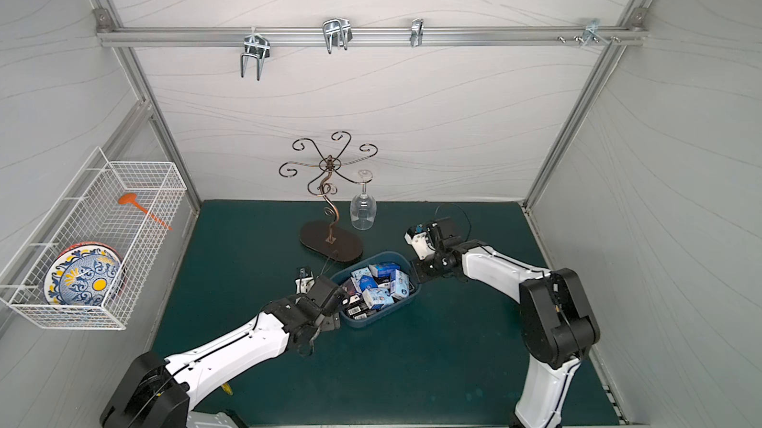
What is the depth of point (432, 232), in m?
0.821
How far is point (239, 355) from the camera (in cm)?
50.4
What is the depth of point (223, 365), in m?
0.476
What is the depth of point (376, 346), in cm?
90.8
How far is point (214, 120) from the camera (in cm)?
100.5
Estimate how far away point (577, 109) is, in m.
0.975
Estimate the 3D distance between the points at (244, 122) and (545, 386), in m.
0.961
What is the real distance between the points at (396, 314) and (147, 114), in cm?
85.3
